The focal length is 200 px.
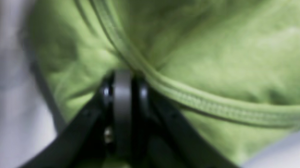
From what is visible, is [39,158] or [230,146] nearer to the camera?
[39,158]

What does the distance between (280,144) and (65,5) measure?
162 millimetres

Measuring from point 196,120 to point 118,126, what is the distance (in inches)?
1.99

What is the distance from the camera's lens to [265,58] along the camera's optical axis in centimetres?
13.2

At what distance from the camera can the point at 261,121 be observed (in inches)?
4.75

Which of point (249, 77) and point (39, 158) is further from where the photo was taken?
point (249, 77)

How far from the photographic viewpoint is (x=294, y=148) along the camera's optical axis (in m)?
0.135

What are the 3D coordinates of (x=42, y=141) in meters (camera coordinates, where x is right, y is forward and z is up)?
(-0.077, 0.137, -0.042)

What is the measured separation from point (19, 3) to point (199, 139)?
17.0cm

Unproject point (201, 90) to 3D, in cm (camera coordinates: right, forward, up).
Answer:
(3.0, 12.3, -0.4)

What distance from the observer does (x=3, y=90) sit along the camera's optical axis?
14.4 centimetres

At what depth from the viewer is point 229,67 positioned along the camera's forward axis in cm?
12.8

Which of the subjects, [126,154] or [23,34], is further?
[23,34]

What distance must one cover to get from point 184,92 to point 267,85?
0.050 meters

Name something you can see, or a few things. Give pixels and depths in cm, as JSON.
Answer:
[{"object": "stitched hem", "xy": [207, 102], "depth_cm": 12.0}]

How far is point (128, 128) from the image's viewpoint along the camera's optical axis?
0.311 ft

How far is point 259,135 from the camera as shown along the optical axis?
0.121 m

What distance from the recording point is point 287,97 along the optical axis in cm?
12.8
